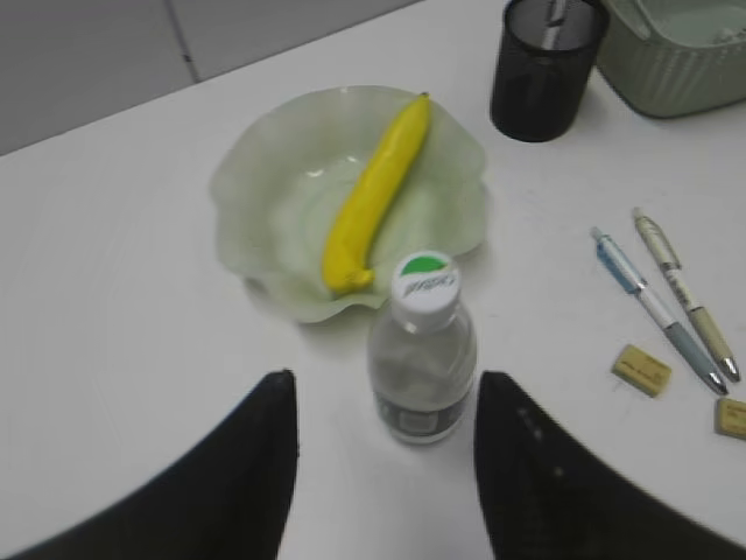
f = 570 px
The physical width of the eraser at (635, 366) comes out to 2.3 centimeters.
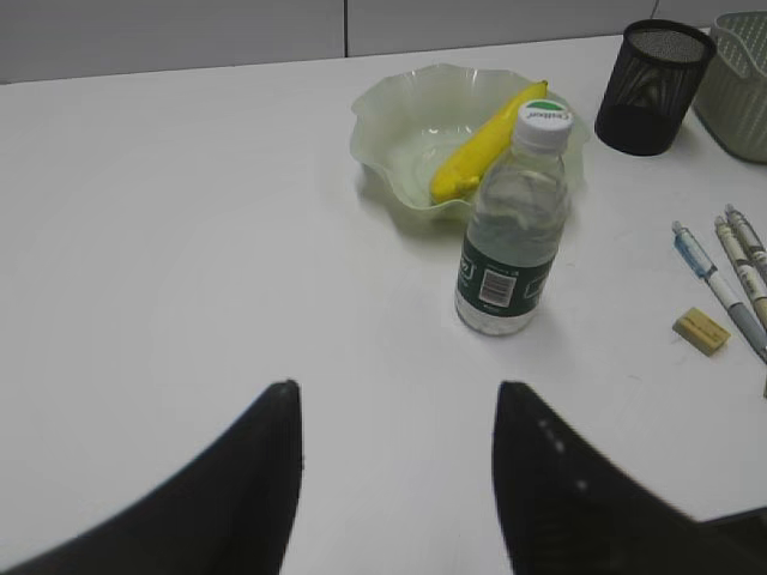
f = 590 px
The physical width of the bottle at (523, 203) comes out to 5.3 centimeters.
